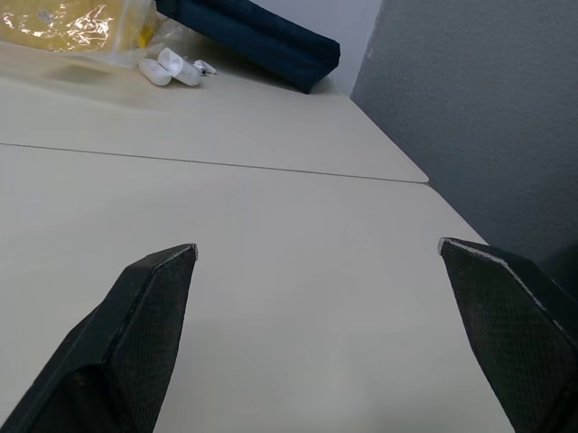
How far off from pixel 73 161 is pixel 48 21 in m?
0.20

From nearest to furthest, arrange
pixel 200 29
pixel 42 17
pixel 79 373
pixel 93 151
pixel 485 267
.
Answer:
1. pixel 79 373
2. pixel 485 267
3. pixel 93 151
4. pixel 42 17
5. pixel 200 29

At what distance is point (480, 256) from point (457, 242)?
0.042 ft

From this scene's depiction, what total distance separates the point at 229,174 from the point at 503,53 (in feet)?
1.33

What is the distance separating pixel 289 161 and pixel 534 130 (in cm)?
32.0

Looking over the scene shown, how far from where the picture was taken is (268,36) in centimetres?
44.0

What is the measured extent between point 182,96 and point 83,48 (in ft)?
0.34

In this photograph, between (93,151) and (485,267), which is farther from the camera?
(93,151)

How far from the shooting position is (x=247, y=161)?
30.1cm

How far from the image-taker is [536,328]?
6.4cm

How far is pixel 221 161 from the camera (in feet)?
0.95

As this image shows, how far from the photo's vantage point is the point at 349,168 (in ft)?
1.12

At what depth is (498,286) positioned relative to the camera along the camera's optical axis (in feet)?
0.25

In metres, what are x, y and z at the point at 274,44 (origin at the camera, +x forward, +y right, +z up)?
(0.448, -0.022, 0.222)

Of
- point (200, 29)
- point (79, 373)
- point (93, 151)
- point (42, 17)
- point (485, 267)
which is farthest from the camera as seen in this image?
point (200, 29)

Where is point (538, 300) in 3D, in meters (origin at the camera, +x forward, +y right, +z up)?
(0.064, 0.045, -0.015)

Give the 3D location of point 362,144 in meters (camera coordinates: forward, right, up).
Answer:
(0.414, 0.084, 0.086)

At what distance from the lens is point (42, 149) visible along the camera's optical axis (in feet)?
0.79

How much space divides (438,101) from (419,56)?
8.8 centimetres

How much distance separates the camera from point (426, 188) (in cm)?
35.6

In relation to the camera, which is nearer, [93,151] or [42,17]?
[93,151]

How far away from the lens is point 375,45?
65.5cm

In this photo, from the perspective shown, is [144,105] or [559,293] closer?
[559,293]
